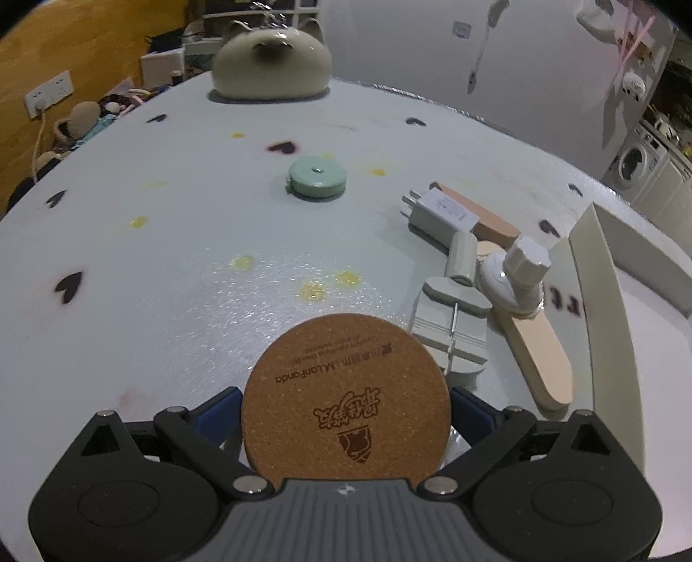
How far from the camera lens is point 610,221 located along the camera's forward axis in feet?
0.805

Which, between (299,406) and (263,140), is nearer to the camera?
(299,406)

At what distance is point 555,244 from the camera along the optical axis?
272mm

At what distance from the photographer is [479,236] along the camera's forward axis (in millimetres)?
249

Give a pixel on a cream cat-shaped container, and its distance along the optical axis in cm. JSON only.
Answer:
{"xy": [272, 61], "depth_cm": 31.2}

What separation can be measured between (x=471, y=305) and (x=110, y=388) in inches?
8.72

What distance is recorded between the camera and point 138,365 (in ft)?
0.518

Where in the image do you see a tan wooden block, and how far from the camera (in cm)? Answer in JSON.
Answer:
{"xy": [493, 223], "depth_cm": 24.4}

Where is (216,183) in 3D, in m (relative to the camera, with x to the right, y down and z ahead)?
(-0.113, -0.116, 0.251)

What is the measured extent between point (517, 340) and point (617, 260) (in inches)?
9.01

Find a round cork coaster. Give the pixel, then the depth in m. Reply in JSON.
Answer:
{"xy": [346, 396], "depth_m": 0.120}

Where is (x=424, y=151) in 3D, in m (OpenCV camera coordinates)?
(0.089, -0.186, 0.325)

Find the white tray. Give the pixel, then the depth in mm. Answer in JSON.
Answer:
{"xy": [599, 303], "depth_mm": 203}

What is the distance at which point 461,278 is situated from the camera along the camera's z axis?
19.3cm

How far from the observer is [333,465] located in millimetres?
111

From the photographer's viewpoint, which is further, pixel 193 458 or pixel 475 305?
pixel 475 305

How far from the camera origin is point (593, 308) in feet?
0.695

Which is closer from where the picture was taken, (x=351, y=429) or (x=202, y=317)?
(x=351, y=429)

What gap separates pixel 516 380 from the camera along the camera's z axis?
0.606 ft

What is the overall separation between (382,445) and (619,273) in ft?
1.149

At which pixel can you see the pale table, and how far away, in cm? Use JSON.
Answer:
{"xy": [172, 268], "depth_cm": 19.8}

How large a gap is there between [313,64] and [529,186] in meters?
0.322

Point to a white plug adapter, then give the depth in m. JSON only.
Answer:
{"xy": [439, 212], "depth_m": 0.227}
